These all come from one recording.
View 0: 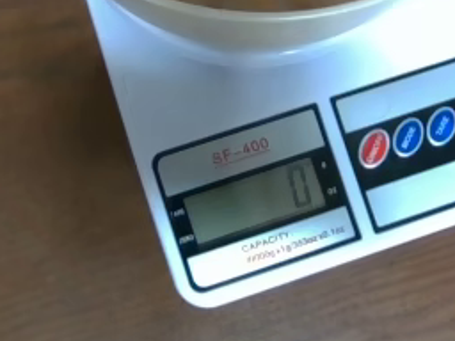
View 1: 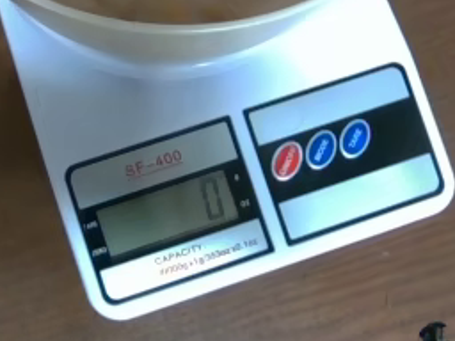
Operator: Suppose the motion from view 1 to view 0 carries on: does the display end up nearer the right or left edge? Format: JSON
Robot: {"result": "right"}
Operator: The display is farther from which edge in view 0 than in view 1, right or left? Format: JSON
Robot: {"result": "left"}
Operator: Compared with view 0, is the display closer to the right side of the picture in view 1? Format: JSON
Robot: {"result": "no"}
